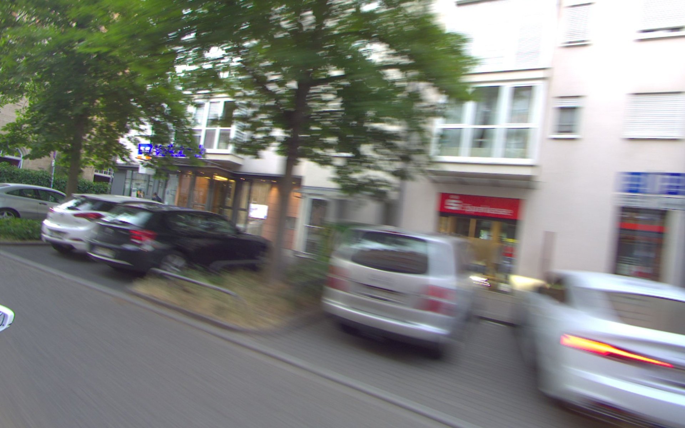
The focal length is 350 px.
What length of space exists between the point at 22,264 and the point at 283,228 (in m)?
5.17

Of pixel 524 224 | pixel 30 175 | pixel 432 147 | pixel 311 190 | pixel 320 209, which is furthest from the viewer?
pixel 30 175

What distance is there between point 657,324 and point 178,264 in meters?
7.06

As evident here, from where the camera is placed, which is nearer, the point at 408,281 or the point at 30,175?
the point at 408,281

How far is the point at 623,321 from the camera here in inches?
129

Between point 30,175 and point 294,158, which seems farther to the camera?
point 30,175

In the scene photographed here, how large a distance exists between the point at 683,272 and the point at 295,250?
11.6m

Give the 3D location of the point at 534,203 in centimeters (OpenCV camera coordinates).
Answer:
(587, -60, 1083)

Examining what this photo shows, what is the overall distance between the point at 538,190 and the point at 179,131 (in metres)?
11.5

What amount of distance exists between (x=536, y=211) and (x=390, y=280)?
8.44 metres

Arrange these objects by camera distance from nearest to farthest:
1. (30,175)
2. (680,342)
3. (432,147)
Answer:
(680,342) → (432,147) → (30,175)

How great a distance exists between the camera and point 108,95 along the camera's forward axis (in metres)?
8.75

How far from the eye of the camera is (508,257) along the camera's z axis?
37.1 ft

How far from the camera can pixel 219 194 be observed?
17.0 metres

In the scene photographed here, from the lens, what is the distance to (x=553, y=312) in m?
4.29

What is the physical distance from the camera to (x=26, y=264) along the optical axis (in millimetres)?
6886

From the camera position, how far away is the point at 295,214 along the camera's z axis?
47.9ft

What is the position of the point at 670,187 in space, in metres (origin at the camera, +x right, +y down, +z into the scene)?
(6.10, -0.65, 6.57)

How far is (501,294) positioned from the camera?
11.0 m

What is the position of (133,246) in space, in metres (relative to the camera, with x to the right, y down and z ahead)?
(-3.73, 0.39, 6.24)

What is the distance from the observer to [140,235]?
6.29m

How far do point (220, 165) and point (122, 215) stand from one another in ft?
35.8

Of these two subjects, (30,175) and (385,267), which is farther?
(30,175)
